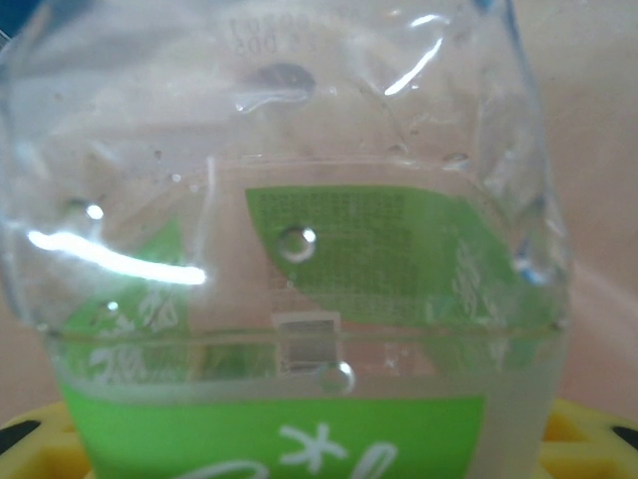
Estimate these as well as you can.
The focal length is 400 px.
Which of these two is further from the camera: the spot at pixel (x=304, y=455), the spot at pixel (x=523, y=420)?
the spot at pixel (x=523, y=420)
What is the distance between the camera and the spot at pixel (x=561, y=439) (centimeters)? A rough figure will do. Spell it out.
seven centimetres
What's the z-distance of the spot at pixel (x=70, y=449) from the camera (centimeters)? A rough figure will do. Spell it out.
six centimetres
